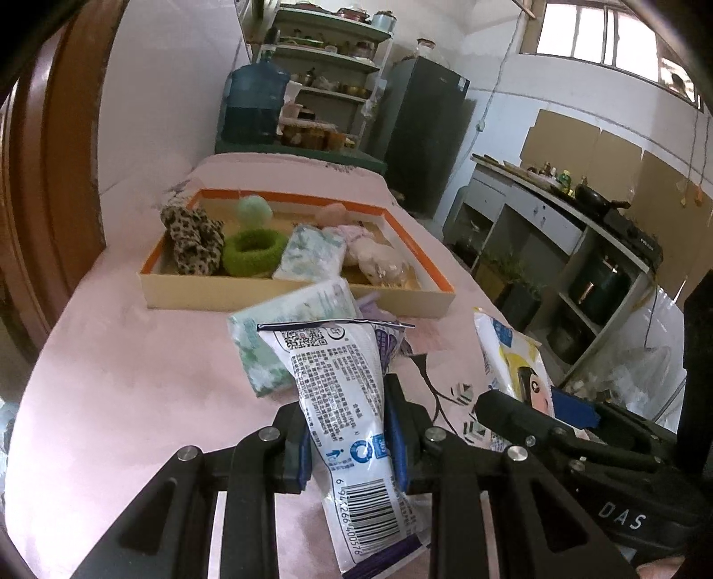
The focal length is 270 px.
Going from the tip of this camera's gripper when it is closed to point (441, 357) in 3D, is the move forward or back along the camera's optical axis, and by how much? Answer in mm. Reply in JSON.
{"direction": "forward", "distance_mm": 110}

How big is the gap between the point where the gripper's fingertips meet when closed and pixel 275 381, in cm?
4.6

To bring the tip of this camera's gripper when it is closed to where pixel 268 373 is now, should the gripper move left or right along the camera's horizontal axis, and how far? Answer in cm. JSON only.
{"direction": "left", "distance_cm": 4.7}

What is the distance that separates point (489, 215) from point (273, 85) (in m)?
1.303

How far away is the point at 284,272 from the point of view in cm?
23.4

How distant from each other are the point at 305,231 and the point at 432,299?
14.3 centimetres

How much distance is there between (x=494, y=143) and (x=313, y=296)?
242.7cm

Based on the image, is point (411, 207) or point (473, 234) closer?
point (473, 234)

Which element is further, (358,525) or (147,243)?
(147,243)

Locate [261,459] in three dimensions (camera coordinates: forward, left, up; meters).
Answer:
(0.063, 0.025, -0.040)

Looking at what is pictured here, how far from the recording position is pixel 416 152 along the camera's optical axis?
2058mm

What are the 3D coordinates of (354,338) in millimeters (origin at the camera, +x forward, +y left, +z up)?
(105, -1, -10)

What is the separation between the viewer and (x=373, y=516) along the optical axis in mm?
73

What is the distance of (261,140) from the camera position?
1009mm

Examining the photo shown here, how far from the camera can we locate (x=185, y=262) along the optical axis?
0.215 metres

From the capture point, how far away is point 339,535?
69 mm

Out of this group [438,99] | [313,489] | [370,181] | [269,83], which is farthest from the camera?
[438,99]

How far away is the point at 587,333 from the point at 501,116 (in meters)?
1.858

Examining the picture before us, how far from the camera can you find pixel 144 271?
0.176m

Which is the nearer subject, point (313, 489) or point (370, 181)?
point (313, 489)

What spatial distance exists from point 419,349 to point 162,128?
56.4cm

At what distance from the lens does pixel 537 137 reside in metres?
1.335

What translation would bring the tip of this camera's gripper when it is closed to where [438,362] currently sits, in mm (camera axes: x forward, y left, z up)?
(104, -76, -11)

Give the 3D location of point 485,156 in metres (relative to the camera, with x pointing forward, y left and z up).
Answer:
(1.288, -0.774, 0.908)

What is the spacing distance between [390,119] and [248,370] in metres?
2.412

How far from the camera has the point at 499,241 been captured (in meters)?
1.372

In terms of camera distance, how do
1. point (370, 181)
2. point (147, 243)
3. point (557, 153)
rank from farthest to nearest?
1. point (557, 153)
2. point (370, 181)
3. point (147, 243)
